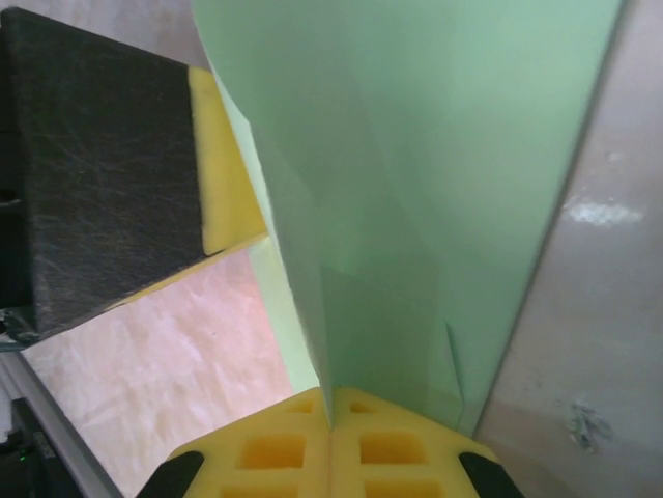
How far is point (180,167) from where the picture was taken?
3 in
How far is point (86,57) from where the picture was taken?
3 in
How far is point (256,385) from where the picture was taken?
5 in
